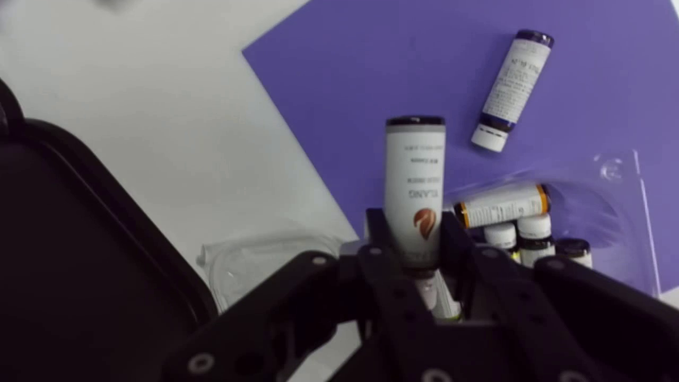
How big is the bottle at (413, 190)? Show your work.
Physical size ≈ 5.8 cm
Edge pixels: (411, 268), (416, 117)
Apparent size = sqrt((416 - 411)^2 + (268 - 117)^2) = 151 px
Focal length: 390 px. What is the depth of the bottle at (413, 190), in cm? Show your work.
Depth = focal length * physical size / apparent size = 390 * 5.8 / 151 = 15.0 cm
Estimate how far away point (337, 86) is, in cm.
29.1
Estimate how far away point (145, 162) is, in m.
0.329
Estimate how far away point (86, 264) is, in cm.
30.0
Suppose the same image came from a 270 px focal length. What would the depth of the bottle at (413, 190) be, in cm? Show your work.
Depth = focal length * physical size / apparent size = 270 * 5.8 / 151 = 10.4 cm
